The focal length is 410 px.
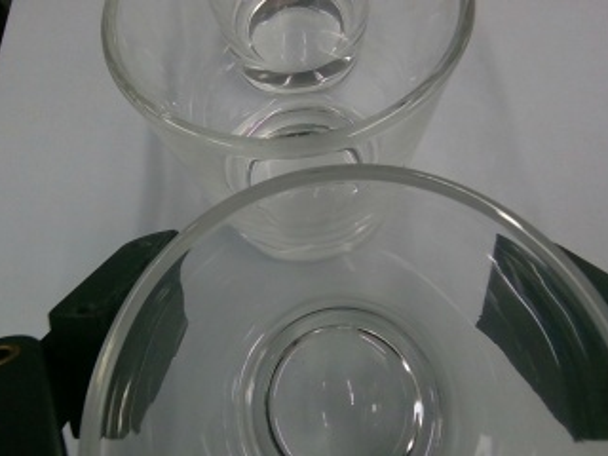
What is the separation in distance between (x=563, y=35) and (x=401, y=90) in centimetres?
7.8

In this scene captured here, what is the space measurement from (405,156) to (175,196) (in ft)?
0.301

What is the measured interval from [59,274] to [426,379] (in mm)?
134

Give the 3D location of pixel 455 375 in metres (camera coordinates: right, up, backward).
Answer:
(0.042, -0.041, -0.115)

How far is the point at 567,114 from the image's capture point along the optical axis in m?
0.166

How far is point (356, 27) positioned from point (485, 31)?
0.058m

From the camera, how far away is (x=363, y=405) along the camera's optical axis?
0.414 ft

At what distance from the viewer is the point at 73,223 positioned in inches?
6.35

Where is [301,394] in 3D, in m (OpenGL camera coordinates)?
(-0.001, -0.047, -0.118)

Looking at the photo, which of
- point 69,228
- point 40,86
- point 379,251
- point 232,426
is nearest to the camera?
point 232,426

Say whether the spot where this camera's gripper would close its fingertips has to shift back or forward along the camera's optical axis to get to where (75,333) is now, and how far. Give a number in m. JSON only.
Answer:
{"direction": "back", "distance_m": 0.049}

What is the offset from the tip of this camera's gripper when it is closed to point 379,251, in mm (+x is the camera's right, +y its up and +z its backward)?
(16, -1, -22)

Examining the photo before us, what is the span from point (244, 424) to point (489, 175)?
12.3 centimetres

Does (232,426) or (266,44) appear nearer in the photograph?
(232,426)

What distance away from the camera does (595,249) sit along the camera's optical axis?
0.145m

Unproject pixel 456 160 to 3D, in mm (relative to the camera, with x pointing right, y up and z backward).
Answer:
(60, 26, -161)

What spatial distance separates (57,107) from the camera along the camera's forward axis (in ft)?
0.603

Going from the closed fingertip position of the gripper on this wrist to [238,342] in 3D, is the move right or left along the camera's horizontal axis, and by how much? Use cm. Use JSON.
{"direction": "left", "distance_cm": 2.8}

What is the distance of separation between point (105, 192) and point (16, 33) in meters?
0.111

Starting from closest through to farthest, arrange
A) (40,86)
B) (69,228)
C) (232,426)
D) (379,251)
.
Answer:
(232,426) < (379,251) < (69,228) < (40,86)

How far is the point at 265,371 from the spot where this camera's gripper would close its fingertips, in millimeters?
41

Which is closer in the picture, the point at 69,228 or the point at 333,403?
the point at 333,403

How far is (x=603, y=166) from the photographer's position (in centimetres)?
15.6

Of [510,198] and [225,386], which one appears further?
[510,198]

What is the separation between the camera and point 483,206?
149 mm

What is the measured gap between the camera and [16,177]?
171 mm

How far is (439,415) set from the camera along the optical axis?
110 millimetres
